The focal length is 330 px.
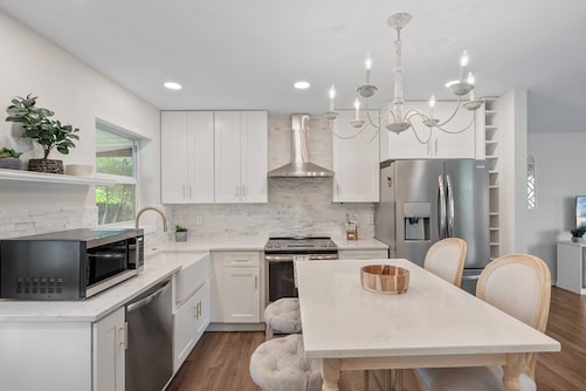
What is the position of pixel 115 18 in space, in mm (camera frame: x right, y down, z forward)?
(-1021, -1020, 1928)

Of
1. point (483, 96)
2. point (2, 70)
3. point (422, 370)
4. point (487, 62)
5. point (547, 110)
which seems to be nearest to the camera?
point (422, 370)

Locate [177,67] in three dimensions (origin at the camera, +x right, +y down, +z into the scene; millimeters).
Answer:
(-921, -1021, 2660)

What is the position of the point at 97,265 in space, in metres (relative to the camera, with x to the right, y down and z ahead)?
(-1.07, 0.38, 1.83)

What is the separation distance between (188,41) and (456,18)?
167cm

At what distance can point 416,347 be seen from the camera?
109 centimetres

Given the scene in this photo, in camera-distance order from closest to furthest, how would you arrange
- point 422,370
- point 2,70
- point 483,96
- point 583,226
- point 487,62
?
point 422,370
point 2,70
point 487,62
point 483,96
point 583,226

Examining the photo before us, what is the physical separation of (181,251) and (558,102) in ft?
14.8

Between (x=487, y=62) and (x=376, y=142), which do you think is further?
(x=376, y=142)

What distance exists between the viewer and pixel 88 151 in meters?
2.56

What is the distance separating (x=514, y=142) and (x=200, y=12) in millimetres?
3084

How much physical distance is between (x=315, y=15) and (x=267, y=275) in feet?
8.04

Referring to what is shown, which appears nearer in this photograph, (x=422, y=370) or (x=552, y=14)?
(x=422, y=370)

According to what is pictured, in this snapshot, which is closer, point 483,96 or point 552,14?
point 552,14

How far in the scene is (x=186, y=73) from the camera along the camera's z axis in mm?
2781

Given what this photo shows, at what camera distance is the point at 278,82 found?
299 centimetres

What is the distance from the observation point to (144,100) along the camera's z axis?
11.6 ft

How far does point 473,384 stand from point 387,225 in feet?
7.50

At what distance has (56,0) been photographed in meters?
1.77

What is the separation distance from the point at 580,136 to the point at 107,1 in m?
6.78

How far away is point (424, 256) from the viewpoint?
330cm

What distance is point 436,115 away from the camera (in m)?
3.58

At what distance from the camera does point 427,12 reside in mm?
1836
